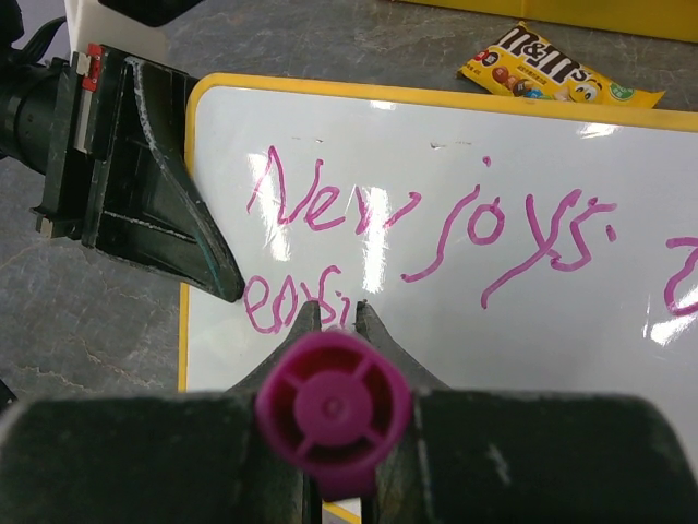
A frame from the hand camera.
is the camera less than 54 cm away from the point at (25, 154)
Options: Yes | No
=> Yes
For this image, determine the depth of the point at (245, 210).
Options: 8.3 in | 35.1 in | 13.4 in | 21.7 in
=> 8.3 in
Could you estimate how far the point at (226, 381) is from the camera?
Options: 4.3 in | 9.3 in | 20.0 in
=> 9.3 in
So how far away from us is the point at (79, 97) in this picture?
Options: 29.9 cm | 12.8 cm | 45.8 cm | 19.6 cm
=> 19.6 cm
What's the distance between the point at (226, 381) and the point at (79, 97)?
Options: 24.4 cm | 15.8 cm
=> 15.8 cm
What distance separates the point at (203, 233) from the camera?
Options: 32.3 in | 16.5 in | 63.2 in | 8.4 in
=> 8.4 in
